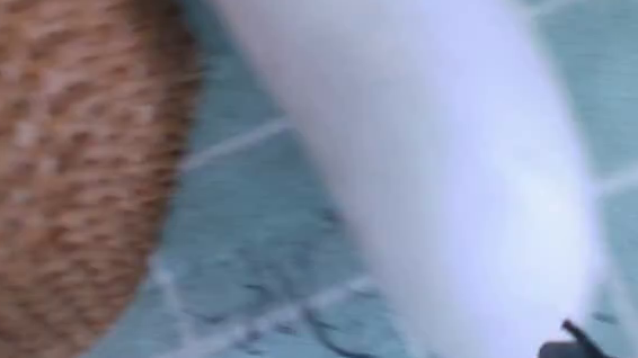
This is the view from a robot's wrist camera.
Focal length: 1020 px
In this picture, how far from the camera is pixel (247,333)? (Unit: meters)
0.234 m.
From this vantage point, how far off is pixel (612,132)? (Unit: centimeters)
21.8 cm.
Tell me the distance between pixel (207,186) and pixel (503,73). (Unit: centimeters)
7.9 cm.
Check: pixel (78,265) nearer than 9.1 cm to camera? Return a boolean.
False
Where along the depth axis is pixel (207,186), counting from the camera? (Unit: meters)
0.232 m.
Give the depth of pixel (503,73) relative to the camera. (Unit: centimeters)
18.4 cm.
